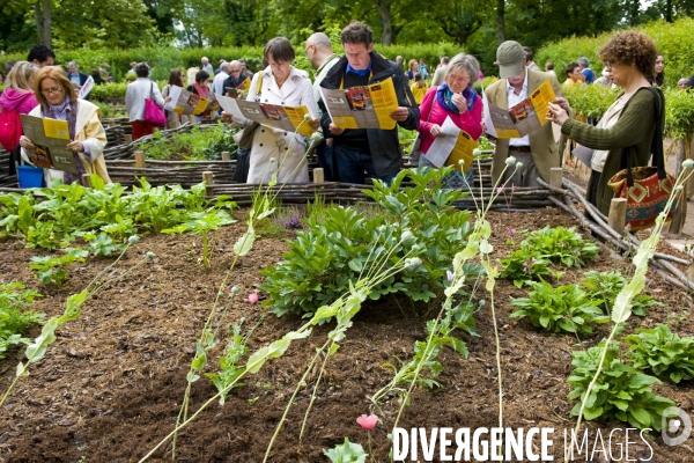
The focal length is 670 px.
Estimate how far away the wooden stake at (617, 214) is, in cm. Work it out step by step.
Edges: (622, 197), (619, 234)
Actual size ≈ 23.2 cm
Apparent size = √((622 − 619)² + (234 − 197)²) = 37 px
Depth = focal length × actual size / apparent size = 670 × 23.2 / 37 = 420.1 cm
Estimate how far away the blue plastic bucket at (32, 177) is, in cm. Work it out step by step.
Edges: (17, 176), (44, 176)
Actual size ≈ 23.7 cm
Apparent size = 44 − 17 = 27 px
Depth = focal length × actual size / apparent size = 670 × 23.7 / 27 = 588.1 cm
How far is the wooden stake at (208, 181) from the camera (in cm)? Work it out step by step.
Edges: (207, 170), (208, 195)
Actual size ≈ 20.7 cm
Apparent size = √((208 − 207)² + (195 − 170)²) = 25 px
Depth = focal length × actual size / apparent size = 670 × 20.7 / 25 = 554.8 cm
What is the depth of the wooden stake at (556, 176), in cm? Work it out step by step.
Edges: (557, 166), (556, 187)
Actual size ≈ 16.4 cm
Apparent size = √((557 − 556)² + (187 − 166)²) = 21 px
Depth = focal length × actual size / apparent size = 670 × 16.4 / 21 = 523.2 cm
